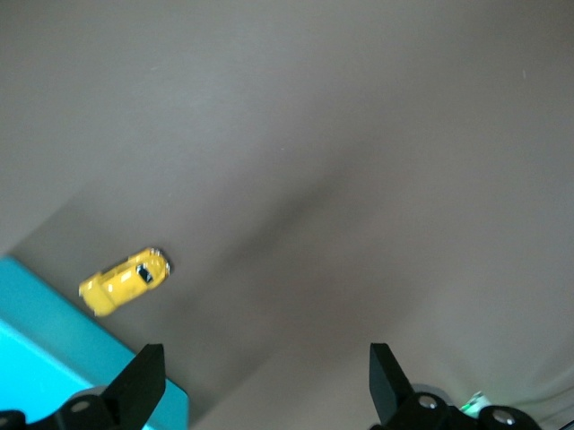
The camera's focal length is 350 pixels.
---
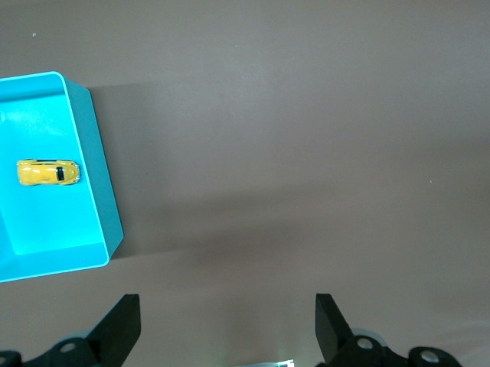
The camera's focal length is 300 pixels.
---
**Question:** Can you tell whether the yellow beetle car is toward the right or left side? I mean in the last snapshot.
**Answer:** left

